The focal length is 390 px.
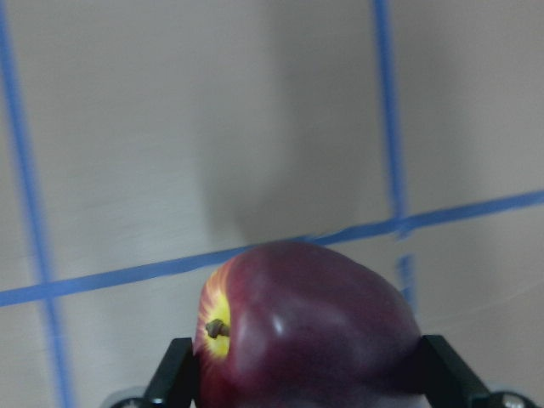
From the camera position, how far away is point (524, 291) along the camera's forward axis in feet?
0.940

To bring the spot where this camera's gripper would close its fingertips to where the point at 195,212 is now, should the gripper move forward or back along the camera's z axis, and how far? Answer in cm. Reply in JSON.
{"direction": "forward", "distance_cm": 10.4}

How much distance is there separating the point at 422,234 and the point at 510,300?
84 mm

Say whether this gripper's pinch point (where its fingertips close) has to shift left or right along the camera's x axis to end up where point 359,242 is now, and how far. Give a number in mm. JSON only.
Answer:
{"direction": "right", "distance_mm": 46}

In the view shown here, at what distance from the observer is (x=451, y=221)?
0.277 metres

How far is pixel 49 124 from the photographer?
0.251 meters

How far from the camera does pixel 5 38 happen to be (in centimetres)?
24.4

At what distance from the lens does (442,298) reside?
28.3cm

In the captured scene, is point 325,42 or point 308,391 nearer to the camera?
point 308,391

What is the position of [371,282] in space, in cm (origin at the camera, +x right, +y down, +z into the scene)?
(4.2, 3.3, 17.1)

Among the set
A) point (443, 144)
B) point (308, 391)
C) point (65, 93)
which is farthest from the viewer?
point (443, 144)

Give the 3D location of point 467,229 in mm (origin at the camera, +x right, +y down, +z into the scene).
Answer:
(136, 17, 278)

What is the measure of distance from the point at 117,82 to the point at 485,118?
0.246 metres

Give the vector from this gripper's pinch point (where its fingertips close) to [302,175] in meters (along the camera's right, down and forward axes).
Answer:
(0.006, -0.078, 0.106)

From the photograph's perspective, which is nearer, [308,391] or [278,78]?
[308,391]

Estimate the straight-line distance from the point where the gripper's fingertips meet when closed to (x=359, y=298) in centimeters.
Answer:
3.0

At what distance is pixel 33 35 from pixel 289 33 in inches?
6.32

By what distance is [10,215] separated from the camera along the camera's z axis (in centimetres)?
25.6

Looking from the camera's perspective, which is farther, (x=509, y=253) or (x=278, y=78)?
(x=509, y=253)

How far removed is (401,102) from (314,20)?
0.078 meters

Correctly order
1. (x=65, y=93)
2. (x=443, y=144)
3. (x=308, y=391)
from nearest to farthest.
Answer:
(x=308, y=391)
(x=65, y=93)
(x=443, y=144)

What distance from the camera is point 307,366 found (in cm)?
14.8

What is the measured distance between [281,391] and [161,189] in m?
0.160

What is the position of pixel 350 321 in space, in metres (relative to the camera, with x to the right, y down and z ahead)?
(0.030, 0.045, 0.154)

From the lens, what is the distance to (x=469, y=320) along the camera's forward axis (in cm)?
28.6

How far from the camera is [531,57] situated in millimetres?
267

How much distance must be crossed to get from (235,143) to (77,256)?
0.129m
